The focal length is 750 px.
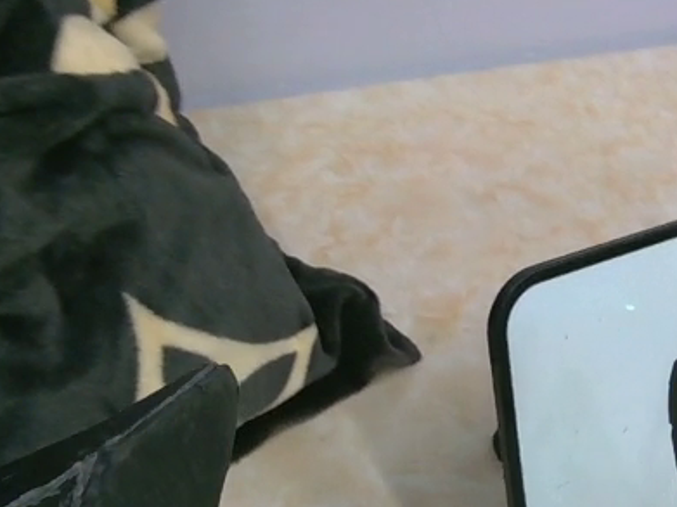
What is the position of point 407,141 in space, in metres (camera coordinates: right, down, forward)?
(0.058, -0.091, 0.614)

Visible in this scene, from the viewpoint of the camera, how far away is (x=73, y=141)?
298 millimetres

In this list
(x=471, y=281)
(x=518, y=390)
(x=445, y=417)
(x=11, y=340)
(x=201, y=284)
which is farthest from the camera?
(x=471, y=281)

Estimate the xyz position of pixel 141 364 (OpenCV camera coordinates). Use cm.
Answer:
(-7.8, 4.5, 31.4)

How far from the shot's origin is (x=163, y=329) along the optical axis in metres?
0.323

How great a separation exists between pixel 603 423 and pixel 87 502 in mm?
226

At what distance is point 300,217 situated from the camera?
0.539m

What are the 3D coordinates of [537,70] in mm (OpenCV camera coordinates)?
(195, -179, 719)

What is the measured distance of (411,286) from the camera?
50.2 cm

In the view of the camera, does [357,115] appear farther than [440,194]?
Yes

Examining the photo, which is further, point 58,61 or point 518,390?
point 58,61

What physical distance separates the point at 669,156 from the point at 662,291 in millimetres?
424

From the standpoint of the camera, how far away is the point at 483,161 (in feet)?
1.988

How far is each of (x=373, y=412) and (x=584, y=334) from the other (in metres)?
0.193

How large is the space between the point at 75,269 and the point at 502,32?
518 millimetres

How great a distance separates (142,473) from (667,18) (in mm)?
811

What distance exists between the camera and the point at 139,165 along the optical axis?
0.325 meters

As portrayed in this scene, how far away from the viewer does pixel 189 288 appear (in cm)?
33.9

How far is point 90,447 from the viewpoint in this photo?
10.7 centimetres

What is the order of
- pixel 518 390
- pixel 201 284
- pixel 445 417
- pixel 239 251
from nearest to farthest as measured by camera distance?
pixel 518 390, pixel 201 284, pixel 239 251, pixel 445 417

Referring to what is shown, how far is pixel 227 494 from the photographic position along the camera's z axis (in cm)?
39.1

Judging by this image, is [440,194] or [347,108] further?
[347,108]

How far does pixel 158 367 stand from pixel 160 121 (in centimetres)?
11.1
